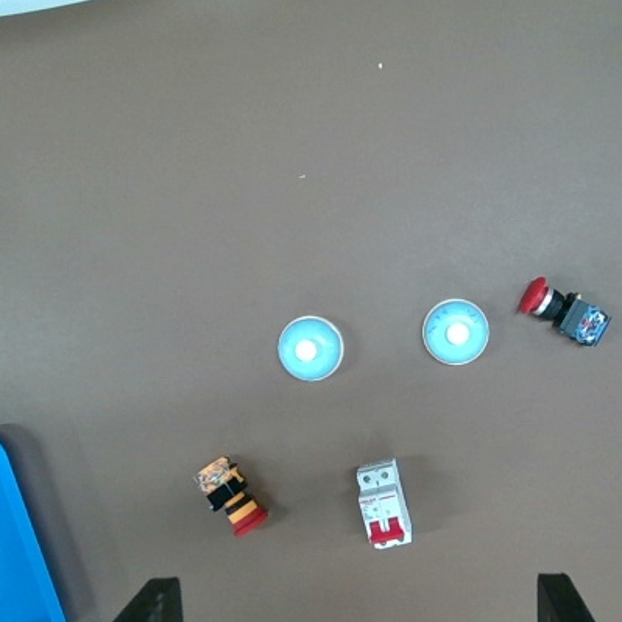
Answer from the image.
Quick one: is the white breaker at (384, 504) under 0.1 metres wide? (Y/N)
Y.

